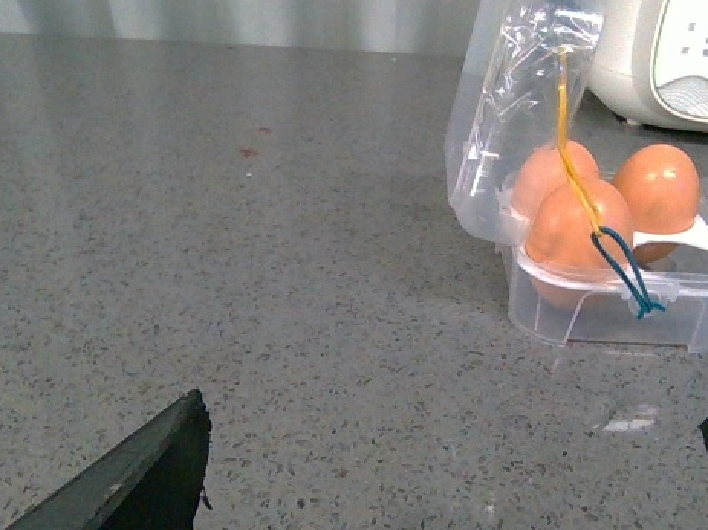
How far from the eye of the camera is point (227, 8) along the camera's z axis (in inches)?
28.93

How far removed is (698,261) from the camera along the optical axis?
274 millimetres

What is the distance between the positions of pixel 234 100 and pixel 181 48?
9.85 inches

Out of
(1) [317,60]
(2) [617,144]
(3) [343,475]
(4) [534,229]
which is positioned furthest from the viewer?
(1) [317,60]

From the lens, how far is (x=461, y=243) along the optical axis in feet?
1.068

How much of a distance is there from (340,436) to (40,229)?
22.2 cm

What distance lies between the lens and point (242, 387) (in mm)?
230

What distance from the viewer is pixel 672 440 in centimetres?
20.2

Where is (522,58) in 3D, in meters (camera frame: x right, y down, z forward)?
(0.056, -0.068, 0.199)

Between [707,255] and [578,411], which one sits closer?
[578,411]

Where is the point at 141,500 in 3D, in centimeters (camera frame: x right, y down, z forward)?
(-2.7, 3.0, 7.9)

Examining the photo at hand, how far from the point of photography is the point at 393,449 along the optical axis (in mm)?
201

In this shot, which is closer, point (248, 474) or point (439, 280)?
point (248, 474)

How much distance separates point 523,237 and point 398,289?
0.066 metres

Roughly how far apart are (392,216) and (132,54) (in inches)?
20.05

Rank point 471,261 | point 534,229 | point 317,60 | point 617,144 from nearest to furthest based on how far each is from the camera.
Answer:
point 534,229 < point 471,261 < point 617,144 < point 317,60

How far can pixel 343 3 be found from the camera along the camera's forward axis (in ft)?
2.344

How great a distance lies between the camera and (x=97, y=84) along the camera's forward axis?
1.962 feet

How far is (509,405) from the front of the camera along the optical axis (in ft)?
0.716

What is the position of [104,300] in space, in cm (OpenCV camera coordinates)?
(-11.0, 1.6, 28.0)

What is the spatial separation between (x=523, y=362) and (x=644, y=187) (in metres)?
0.102

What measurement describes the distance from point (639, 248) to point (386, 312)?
0.117 meters

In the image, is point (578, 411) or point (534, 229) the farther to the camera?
point (534, 229)
